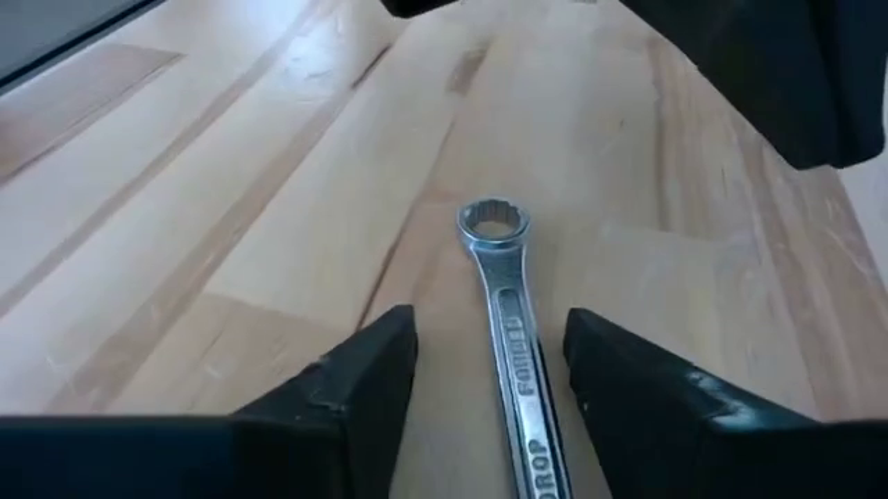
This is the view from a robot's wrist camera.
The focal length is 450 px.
Input: how far r the fingers from the silver wrench at (511, 347)
Tell me briefly.
Output: roughly 0.013 meters
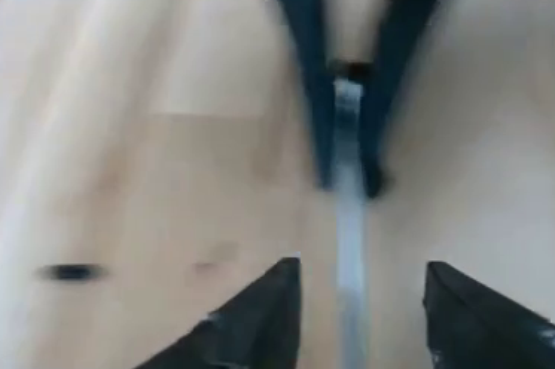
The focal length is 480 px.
Input: how far r the fingers from the wrench shaft at (348, 252)
Tell me briefly.
Output: roughly 0.029 meters
